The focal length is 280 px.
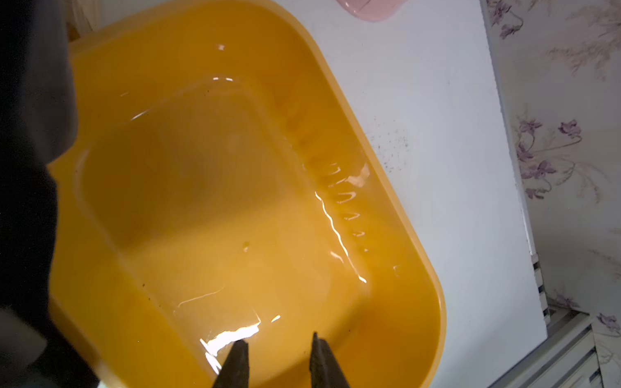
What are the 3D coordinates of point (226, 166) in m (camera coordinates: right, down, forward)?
(-0.058, -0.017, 0.185)

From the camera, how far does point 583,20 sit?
0.33 meters

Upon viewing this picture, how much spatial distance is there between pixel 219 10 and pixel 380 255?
6.87 inches

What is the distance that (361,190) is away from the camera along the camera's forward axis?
0.18 metres

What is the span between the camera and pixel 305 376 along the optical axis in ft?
0.68

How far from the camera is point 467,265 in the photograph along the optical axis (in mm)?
300

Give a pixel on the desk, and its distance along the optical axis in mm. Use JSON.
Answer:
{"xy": [427, 79], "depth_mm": 281}

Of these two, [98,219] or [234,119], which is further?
[234,119]

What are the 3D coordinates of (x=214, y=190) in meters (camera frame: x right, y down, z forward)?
(-0.066, -0.002, 0.181)

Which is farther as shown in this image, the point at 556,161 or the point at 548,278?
the point at 548,278

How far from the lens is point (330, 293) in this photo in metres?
0.22

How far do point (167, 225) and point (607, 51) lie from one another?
1.496 ft

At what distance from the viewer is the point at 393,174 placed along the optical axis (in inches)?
10.19

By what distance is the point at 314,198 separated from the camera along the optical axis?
0.704 ft

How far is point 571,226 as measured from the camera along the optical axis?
387mm

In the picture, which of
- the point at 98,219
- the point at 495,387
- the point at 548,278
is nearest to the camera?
the point at 98,219

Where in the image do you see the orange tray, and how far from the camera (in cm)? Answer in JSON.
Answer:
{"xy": [396, 223], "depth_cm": 17.7}

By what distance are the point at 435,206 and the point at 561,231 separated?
0.24m

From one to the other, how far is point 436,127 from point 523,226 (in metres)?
0.17
